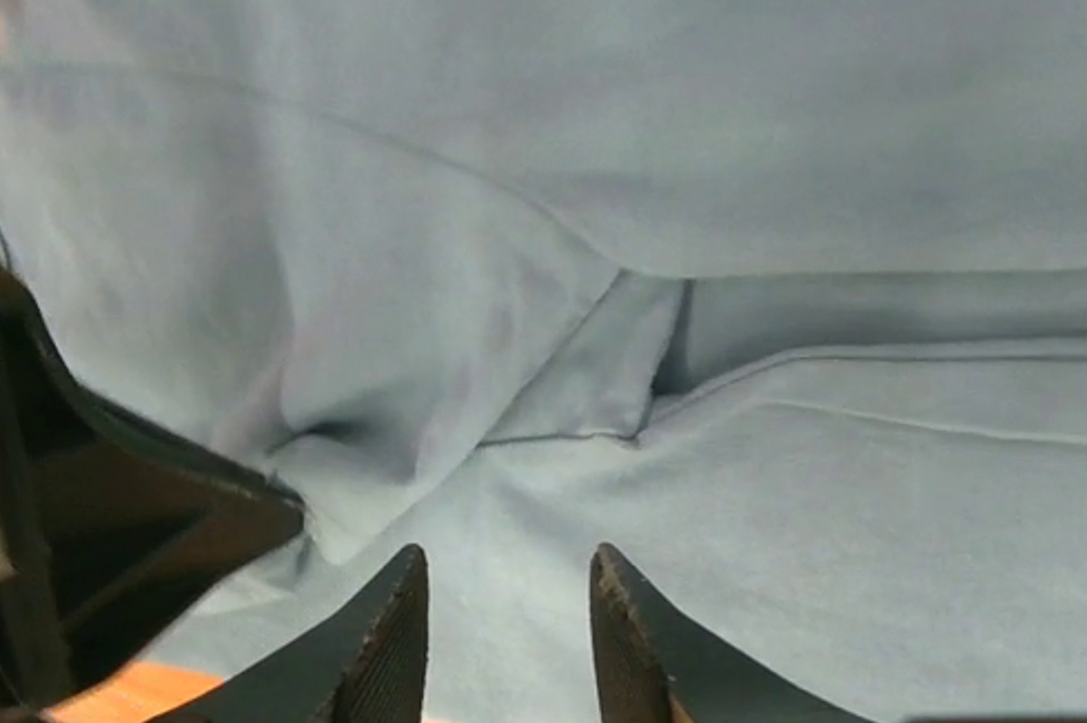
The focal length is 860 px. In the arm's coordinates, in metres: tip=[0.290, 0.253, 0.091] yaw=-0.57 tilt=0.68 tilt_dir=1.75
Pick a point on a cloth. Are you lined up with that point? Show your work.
Cloth: at (881, 482)
Going straight down, the gripper lands at: (639, 455)
Offset right in the image ≈ 0.051 m
Offset up in the image ≈ 0.000 m
Image right, in the arm's axes = (cos(yaw), sin(yaw)) = (cos(-0.57), sin(-0.57)) = (0.842, -0.540)
Image up, in the arm's axes = (-sin(yaw), cos(yaw)) = (0.540, 0.842)
Move = offset right · image right + offset up · image up = 0.051 · (0.842, -0.540) + 0.000 · (0.540, 0.842) = (0.043, -0.028) m
New position = tip + move = (0.290, 0.253) + (0.043, -0.028) = (0.333, 0.225) m
Length of the move = √(0.043² + (-0.028)²) = 0.051 m
Lined up (within 0.02 m)? 0.051 ≥ 0.02, so no
